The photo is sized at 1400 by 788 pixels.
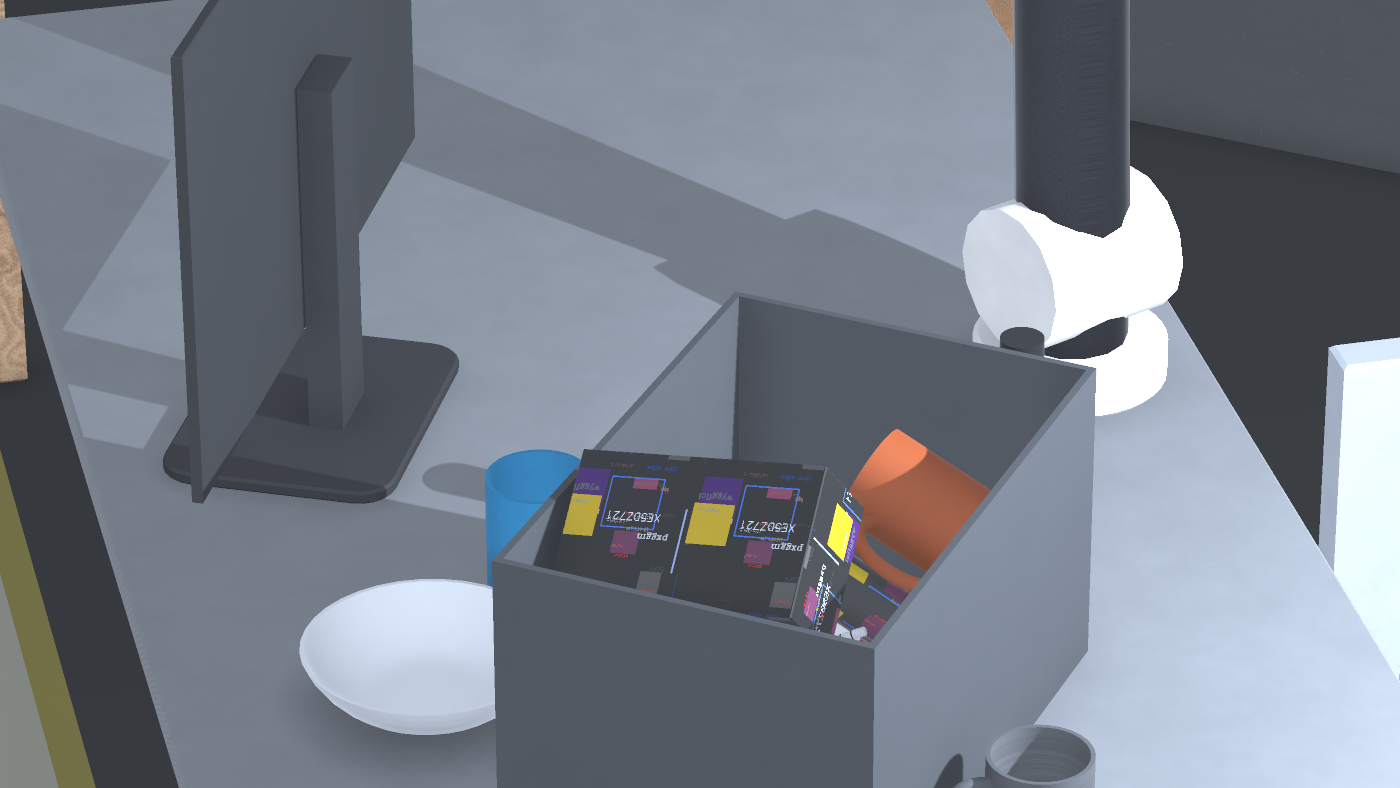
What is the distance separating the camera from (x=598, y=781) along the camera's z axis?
419.2 centimetres

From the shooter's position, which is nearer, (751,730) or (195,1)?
(751,730)

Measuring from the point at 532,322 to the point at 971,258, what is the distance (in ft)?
1.119

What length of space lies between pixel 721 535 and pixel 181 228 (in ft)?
1.500

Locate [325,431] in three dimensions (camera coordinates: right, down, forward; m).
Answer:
(-0.267, 0.027, 4.702)

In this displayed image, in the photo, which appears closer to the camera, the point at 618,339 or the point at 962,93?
the point at 618,339

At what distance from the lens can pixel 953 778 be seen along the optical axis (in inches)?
167.27

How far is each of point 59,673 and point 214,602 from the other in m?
0.746

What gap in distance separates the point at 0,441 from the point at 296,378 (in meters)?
1.632

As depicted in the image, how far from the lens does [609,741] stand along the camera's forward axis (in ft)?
13.691

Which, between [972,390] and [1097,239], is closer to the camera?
[972,390]

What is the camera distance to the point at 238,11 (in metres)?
4.413

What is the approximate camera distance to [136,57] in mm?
5233

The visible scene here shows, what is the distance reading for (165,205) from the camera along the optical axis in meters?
5.018

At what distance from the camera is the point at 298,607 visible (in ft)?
14.812

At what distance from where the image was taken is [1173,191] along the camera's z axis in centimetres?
678.6

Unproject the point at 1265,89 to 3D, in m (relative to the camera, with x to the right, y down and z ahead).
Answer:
(0.585, -0.315, 6.838)
